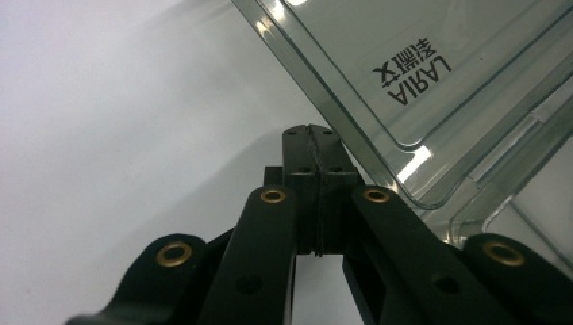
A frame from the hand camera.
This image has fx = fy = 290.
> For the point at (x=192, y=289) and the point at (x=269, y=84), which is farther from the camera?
point at (x=269, y=84)
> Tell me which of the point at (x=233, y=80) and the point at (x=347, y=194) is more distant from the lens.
point at (x=233, y=80)
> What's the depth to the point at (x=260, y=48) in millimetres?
126
